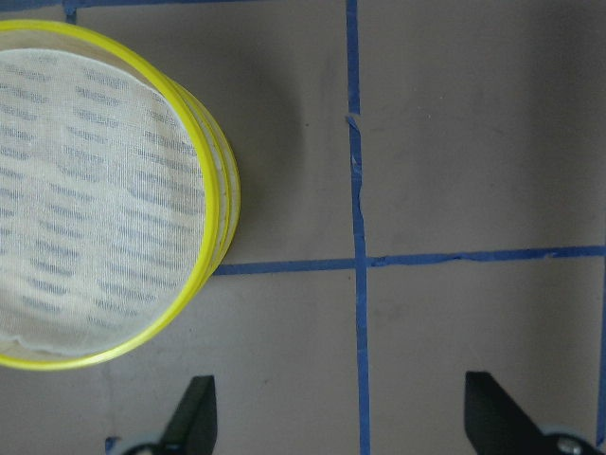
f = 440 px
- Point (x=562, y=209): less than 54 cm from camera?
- yes
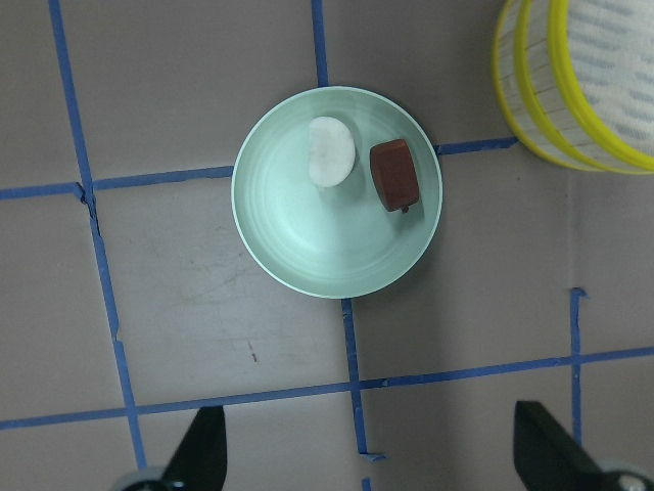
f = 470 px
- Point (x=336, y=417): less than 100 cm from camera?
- yes
